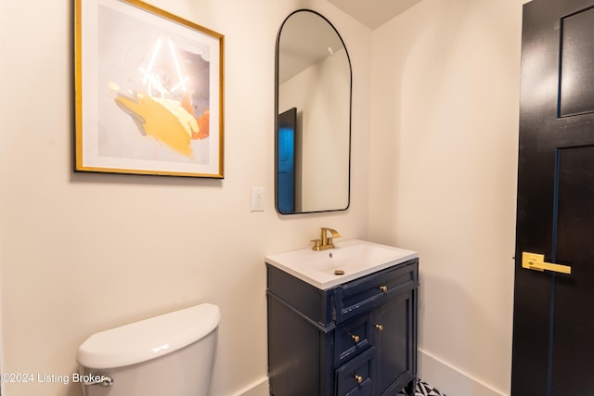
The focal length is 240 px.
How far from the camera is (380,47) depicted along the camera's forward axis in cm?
174

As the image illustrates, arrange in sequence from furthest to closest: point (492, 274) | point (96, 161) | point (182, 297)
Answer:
point (492, 274), point (182, 297), point (96, 161)

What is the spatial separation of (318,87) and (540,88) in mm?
1037

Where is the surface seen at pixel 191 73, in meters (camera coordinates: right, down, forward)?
(-0.46, -0.54, 1.03)

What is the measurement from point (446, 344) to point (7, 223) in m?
2.09

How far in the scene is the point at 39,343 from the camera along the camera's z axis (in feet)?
2.61

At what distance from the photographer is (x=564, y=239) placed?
0.92 m

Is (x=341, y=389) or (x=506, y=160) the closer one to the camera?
(x=341, y=389)

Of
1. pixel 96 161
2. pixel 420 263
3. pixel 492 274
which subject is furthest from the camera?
pixel 420 263

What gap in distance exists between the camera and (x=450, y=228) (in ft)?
4.61

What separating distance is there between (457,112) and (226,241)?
57.3 inches

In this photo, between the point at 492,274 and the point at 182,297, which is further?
the point at 492,274

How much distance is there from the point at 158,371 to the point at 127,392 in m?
0.09

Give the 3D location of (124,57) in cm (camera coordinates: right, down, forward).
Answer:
(-65, -53, 89)

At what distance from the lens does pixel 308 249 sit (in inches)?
56.2

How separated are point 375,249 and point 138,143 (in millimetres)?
1356

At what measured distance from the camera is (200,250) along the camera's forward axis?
1093 millimetres

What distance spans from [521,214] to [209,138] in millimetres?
1417

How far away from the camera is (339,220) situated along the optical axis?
1.64m

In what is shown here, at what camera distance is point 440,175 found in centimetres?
144

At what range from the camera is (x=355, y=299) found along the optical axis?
1045 mm

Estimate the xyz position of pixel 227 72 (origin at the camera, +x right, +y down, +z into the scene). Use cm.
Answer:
(-34, -61, 115)

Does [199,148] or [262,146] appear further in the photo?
[262,146]
